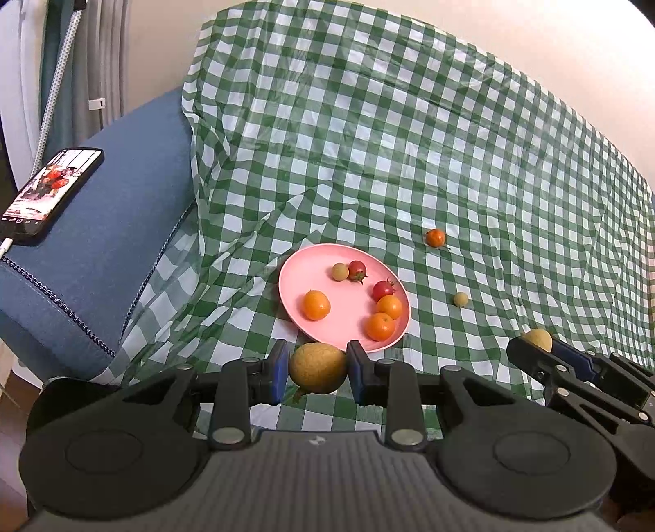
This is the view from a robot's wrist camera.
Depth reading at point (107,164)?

281mm from the camera.

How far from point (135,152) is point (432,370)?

Roughly 503mm in a straight line.

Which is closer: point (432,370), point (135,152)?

Closer: point (135,152)

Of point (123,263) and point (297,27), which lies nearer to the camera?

Point (123,263) is closest.

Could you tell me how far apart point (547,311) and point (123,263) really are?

Just about 782mm.

